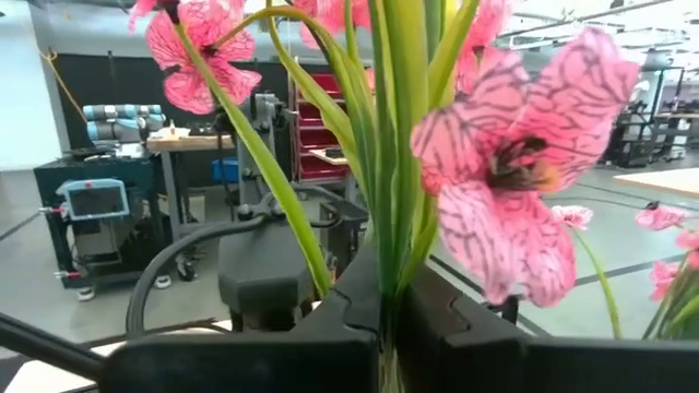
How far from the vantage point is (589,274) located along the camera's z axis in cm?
249.4

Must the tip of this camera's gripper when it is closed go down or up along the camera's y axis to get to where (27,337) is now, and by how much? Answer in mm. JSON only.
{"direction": "down", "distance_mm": 128}

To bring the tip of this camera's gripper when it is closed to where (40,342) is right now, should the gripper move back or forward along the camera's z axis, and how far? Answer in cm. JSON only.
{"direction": "forward", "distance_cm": 26.4}

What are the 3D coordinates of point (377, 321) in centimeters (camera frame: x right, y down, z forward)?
(0.5, 2.2, 6.2)

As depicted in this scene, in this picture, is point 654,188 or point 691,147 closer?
point 654,188

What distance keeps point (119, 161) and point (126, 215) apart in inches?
12.86

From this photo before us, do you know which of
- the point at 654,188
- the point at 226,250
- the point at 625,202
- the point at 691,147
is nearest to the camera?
the point at 226,250

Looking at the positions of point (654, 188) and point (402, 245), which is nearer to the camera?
point (402, 245)

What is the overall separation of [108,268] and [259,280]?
2589 mm

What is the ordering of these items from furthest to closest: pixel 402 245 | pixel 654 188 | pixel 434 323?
1. pixel 654 188
2. pixel 402 245
3. pixel 434 323

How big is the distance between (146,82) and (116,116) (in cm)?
188.1

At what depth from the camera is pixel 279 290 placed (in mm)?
223

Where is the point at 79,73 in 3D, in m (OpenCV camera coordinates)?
(-2.730, -1.257, 3.500)

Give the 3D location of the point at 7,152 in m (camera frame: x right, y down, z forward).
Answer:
(-4.134, -0.558, 4.198)

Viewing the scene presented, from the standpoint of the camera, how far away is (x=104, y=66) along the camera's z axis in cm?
354.3

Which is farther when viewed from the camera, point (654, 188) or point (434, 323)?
point (654, 188)

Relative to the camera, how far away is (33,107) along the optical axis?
408.4cm

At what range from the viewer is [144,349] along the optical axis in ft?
0.112

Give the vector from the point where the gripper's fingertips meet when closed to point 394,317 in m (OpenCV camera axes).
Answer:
(0.000, 0.010, -0.023)

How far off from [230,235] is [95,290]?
2590 mm

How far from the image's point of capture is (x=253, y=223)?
254 millimetres

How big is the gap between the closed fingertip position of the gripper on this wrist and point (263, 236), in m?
0.156

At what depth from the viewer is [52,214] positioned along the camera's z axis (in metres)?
2.023

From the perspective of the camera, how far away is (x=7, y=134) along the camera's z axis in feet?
13.560

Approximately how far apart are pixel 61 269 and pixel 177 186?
2.721ft

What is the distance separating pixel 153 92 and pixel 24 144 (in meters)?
1.972

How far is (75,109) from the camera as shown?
11.490 ft
